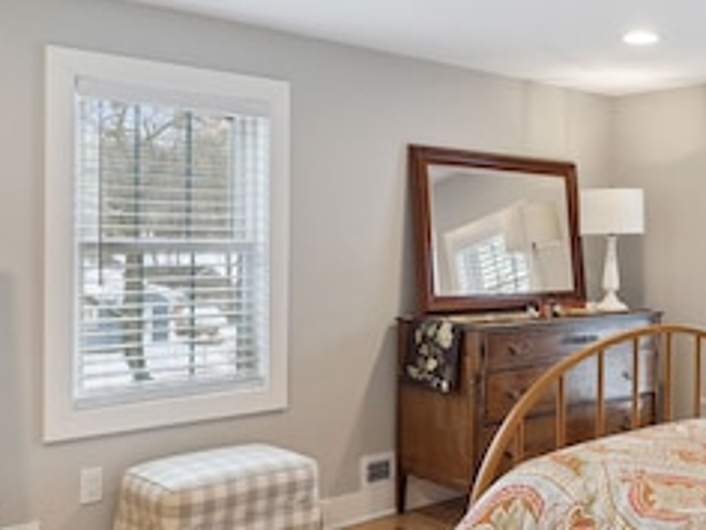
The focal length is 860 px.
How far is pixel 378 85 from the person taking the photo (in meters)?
4.23

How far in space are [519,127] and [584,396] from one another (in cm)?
156

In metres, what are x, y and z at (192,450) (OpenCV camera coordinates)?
(-0.61, 0.77, 3.81)

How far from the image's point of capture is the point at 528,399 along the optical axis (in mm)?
2585

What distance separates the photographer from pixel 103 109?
143 inches

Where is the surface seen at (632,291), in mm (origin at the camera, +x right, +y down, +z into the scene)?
(1731, 169, 5048)

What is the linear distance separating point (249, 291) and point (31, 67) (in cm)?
120

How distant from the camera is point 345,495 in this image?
165 inches

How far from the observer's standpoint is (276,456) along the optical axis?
3.61 m

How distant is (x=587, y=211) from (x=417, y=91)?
118 centimetres

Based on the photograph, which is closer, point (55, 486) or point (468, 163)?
point (55, 486)

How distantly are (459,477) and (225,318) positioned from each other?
1254 millimetres

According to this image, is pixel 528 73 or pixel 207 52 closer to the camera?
pixel 207 52

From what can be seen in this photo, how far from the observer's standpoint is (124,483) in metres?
3.57

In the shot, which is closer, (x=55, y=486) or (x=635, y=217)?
(x=55, y=486)

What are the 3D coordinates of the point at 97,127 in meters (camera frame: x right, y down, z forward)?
(-0.93, -0.53, 3.62)

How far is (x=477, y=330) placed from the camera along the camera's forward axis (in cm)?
392

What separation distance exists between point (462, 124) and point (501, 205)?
1.60 feet

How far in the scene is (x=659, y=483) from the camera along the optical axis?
2.09 meters

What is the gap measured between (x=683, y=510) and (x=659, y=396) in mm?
2710

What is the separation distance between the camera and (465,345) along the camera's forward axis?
3.91 metres
